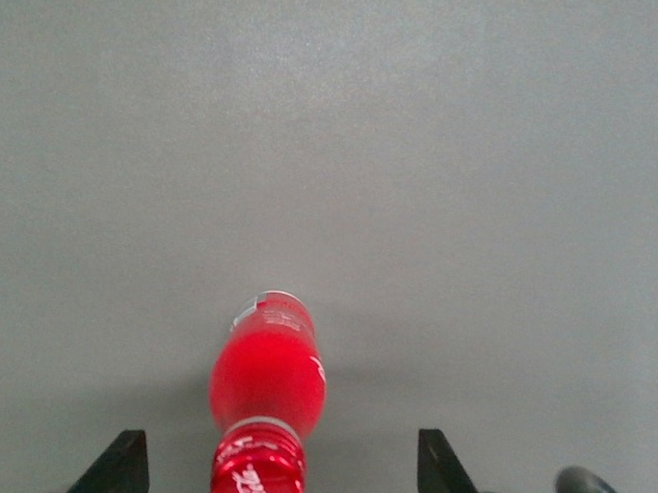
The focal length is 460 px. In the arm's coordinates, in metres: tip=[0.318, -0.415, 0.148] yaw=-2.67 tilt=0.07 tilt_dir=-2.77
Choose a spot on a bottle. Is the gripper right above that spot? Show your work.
Bottle: pixel (268, 377)
Going straight down, the gripper lands at: (277, 437)
Error right in the image: about -0.003 m
Error up in the image: about 0.013 m
Image right, in the arm's axes = (cos(yaw), sin(yaw)) = (cos(-2.67), sin(-2.67)) = (-0.891, -0.454)
Image up, in the arm's axes = (-sin(yaw), cos(yaw)) = (0.454, -0.891)
Move = error right * image right + error up * image up = -0.003 * (-0.891, -0.454) + 0.013 * (0.454, -0.891) = (0.009, -0.010) m
Target = tip + move = (0.318, -0.415) + (0.009, -0.010) = (0.327, -0.425) m
Length of the move = sqrt(0.009^2 + (-0.010)^2) = 0.013 m
Lined up (within 0.02 m)? 0.013 < 0.02, so yes
